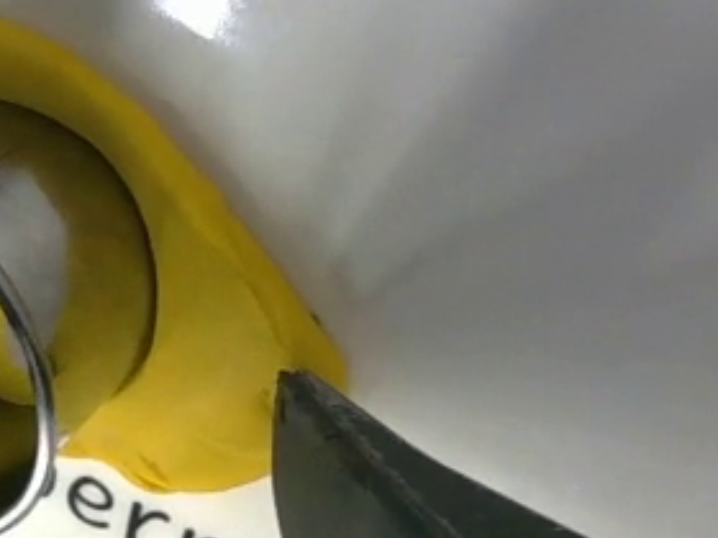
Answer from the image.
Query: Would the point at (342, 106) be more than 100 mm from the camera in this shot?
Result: yes
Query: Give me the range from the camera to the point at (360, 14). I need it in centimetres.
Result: 13.6 cm
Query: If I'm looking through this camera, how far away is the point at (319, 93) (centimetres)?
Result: 14.2 cm
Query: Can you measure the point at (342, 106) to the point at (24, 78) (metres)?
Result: 0.045 m
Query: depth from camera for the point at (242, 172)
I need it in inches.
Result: 5.9 in
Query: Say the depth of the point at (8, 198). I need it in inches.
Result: 5.4 in
